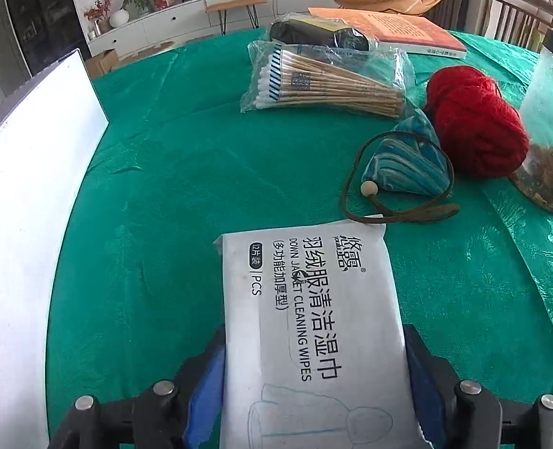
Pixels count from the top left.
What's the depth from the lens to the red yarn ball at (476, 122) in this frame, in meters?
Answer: 0.135 meters
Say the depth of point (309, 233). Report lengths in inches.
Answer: 5.0 inches
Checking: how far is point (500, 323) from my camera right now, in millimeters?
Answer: 107 millimeters
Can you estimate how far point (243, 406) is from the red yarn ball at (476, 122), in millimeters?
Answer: 186 millimeters
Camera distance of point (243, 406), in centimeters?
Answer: 8.6 centimeters
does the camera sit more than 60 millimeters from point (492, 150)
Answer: yes
